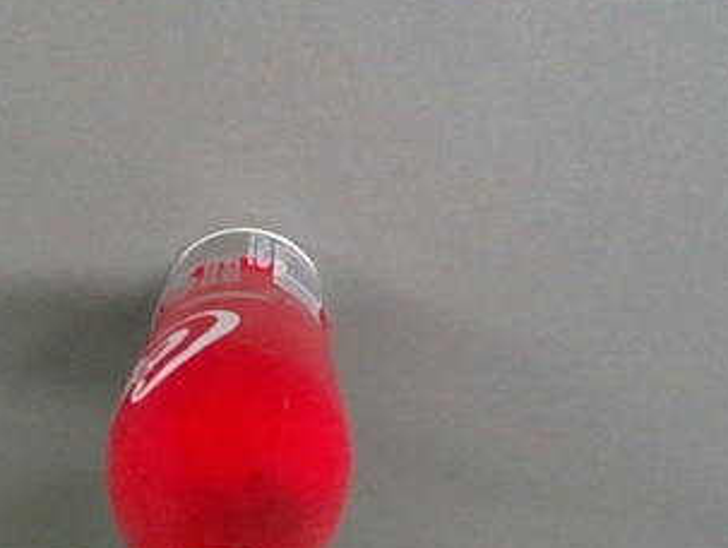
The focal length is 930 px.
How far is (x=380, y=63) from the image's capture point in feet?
0.913

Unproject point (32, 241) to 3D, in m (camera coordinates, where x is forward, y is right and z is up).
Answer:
(0.278, -0.103, 0.010)

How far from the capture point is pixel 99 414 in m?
0.296

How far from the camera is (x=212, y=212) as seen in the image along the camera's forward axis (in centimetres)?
28.3

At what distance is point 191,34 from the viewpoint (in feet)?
0.882

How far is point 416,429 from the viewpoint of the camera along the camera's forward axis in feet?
1.021

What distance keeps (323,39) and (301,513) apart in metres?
0.164

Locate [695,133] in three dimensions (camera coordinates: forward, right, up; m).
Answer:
(0.297, 0.100, 0.043)

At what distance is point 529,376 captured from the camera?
31.1 cm

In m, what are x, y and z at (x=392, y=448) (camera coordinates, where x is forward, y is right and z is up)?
(0.312, 0.009, -0.058)

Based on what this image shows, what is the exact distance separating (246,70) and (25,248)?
3.45 inches

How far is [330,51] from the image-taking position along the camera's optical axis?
275mm

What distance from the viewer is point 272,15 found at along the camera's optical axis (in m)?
0.271

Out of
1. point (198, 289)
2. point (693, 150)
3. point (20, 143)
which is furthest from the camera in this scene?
point (693, 150)

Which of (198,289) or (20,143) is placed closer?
(198,289)

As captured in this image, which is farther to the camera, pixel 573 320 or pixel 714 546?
pixel 714 546

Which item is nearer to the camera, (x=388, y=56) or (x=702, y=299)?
(x=388, y=56)

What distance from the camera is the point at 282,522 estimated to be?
145 mm

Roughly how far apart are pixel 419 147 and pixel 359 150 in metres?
0.018

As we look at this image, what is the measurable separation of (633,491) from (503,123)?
0.136m

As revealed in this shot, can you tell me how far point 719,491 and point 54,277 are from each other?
9.29 inches

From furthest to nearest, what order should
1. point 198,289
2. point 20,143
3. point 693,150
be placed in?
point 693,150 > point 20,143 > point 198,289

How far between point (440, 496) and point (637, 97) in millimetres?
143
